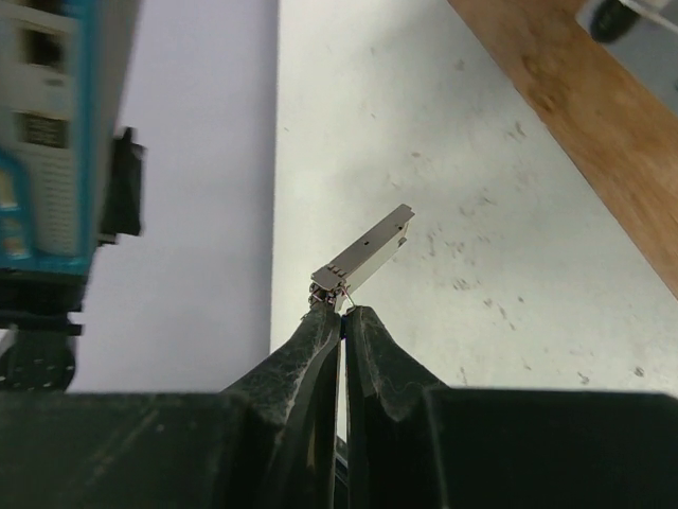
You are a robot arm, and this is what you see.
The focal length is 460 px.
Q: Please report the distance between the lens and the small silver metal plug located at (363, 255). I need it in centimeters.
A: 15.6 cm
Q: Please report the distance between the lens and pixel (610, 183). I need it in centimeters.
A: 27.2 cm
Q: Please report the distance between the lens and pixel (147, 390). I need it in centimeters.
A: 76.8 cm
Q: Please report the distance between the lens and pixel (402, 332). I need it in centimeters.
A: 47.8 cm
Q: Please report the distance between the lens and pixel (647, 69). I need it in centimeters.
A: 25.0 cm
Q: Please report the distance between the lens and pixel (400, 70). I need it in centimeters.
A: 47.9 cm
